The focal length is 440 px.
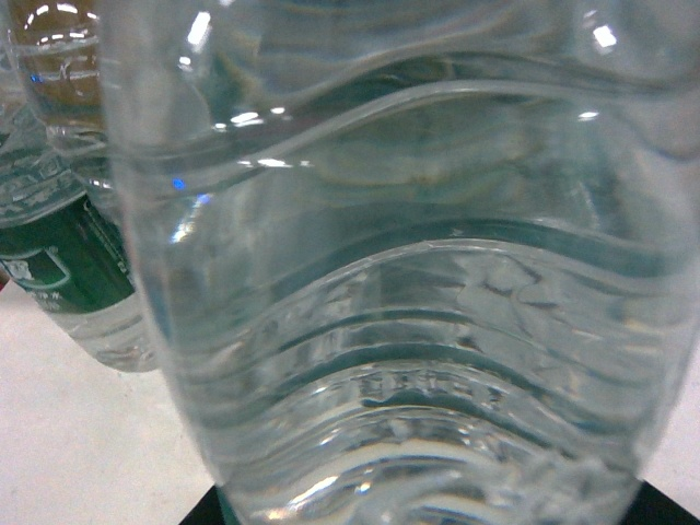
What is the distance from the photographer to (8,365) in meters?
0.260

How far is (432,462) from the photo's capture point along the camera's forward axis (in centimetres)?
11.4

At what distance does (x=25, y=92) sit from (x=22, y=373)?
0.614 feet

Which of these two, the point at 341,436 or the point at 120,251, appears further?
the point at 120,251

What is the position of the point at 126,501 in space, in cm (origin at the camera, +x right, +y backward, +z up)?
(-11.0, -20.5, -10.9)

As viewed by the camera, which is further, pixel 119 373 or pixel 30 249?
pixel 119 373

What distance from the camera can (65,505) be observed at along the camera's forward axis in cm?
20.7

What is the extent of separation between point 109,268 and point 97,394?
0.097 metres

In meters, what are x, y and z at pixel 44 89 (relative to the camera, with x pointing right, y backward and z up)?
(-0.104, -0.143, 0.060)

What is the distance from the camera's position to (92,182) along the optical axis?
0.163m

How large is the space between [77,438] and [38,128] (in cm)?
16.2

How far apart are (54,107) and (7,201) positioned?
4.1 centimetres

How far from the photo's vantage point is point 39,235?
167mm

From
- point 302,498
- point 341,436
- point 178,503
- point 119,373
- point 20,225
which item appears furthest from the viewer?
point 119,373

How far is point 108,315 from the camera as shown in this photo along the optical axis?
20.7 centimetres

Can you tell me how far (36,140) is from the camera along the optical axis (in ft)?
0.495

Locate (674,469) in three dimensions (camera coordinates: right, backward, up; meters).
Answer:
(0.138, -0.189, -0.087)

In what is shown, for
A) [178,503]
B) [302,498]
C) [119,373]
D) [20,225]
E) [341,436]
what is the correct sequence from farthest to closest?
1. [119,373]
2. [178,503]
3. [20,225]
4. [341,436]
5. [302,498]

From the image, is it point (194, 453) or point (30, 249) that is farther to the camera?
point (194, 453)

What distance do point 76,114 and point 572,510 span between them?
17.9cm

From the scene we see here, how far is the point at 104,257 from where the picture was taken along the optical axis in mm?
185

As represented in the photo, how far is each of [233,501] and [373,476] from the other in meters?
0.037

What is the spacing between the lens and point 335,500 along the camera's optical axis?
93mm
